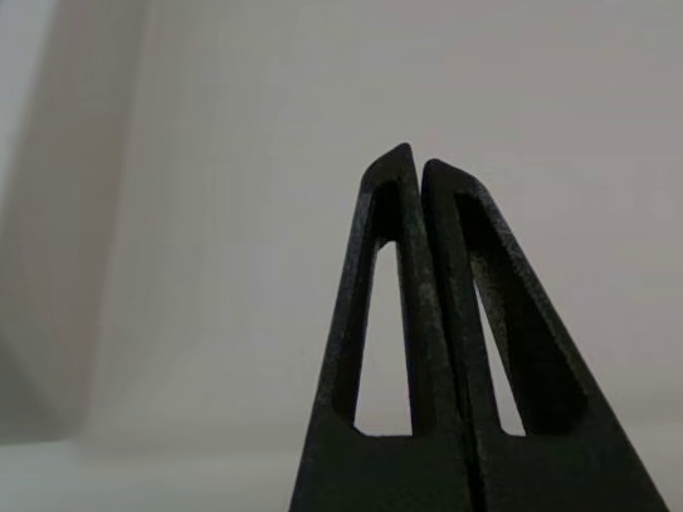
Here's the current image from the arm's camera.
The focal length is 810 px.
I need to know: is the spot at (161, 507) over 40cm from the camera?
A. Yes
B. No
=> B. No
Tell me: the spot at (102, 106) or the spot at (156, 503), which is nearer the camera?
A. the spot at (156, 503)
B. the spot at (102, 106)
=> A. the spot at (156, 503)
Give me the depth of the spot at (76, 98).
A. 22cm
B. 33cm
=> A. 22cm
Is the spot at (303, 245) farther from the camera than the spot at (676, 35), or is it the other way around?
A. the spot at (303, 245)
B. the spot at (676, 35)
=> B. the spot at (676, 35)
Guess how far the spot at (170, 430) is from the lens.
A. 21cm
B. 33cm
=> A. 21cm
Length of the straight line joining the spot at (170, 430) and the spot at (303, 245)?
A. 4cm
B. 2cm
C. 7cm
=> C. 7cm
